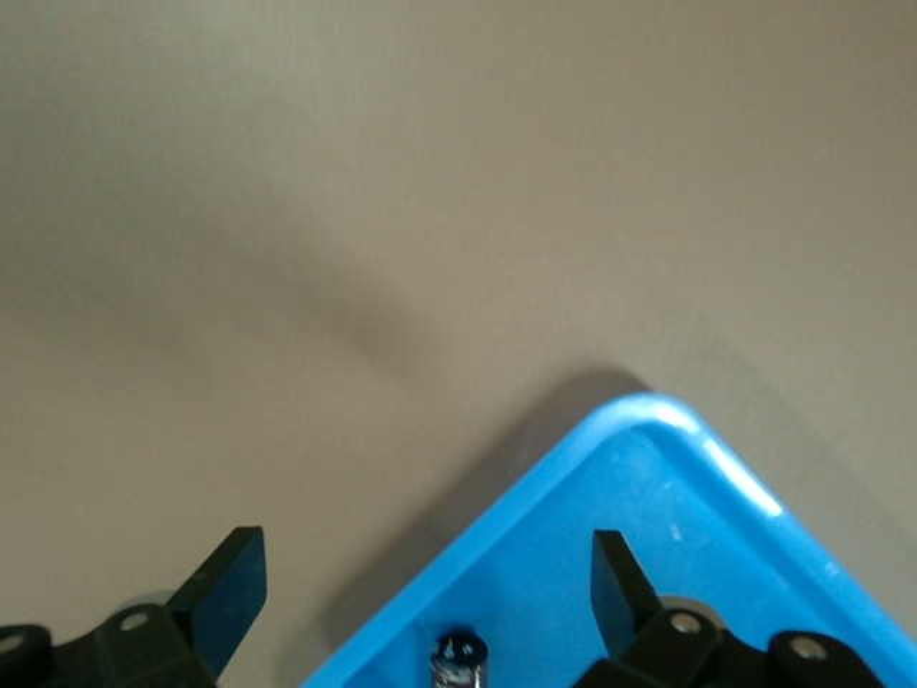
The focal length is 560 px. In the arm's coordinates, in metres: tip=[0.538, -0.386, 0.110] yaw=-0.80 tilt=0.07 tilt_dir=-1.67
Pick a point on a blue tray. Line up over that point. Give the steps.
Blue tray: at (674, 488)
Where the gripper would land: (431, 440)
Error right in the image ≈ 0.125 m
Error up in the image ≈ -0.029 m
Image right, in the arm's axes = (cos(yaw), sin(yaw)) = (cos(-0.80), sin(-0.80)) = (0.697, -0.717)
Image up, in the arm's axes = (-sin(yaw), cos(yaw)) = (0.717, 0.697)
Move = error right × image right + error up × image up = 0.125 × (0.697, -0.717) + (-0.029) × (0.717, 0.697) = (0.066, -0.110) m
Target = tip + move = (0.538, -0.386) + (0.066, -0.110) = (0.604, -0.496) m
Length of the move = √(0.066² + (-0.110)²) = 0.128 m
Lined up to begin with (within 0.02 m)? 0.128 ≥ 0.02, so no
